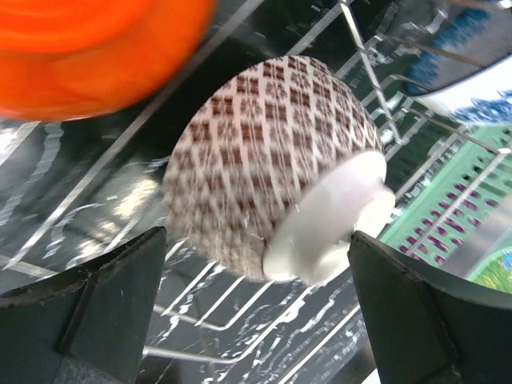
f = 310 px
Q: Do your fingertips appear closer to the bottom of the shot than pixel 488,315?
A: No.
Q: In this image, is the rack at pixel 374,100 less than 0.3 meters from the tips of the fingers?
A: yes
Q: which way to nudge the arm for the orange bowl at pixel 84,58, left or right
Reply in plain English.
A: To grasp the orange bowl at pixel 84,58, the jaws have to slide left.
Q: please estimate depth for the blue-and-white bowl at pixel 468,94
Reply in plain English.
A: As far as I can tell, the blue-and-white bowl at pixel 468,94 is 0.131 meters from the camera.
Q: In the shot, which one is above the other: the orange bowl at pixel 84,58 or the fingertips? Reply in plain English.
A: The orange bowl at pixel 84,58 appears above the fingertips in the shot.
